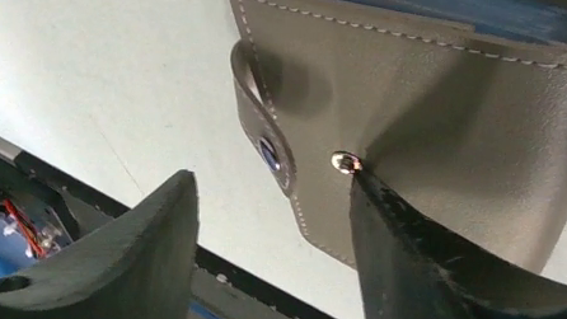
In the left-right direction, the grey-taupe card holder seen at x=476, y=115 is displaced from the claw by 0.039 metres right.
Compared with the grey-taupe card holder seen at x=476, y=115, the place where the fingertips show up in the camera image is lower.
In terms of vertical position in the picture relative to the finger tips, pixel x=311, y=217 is further down.
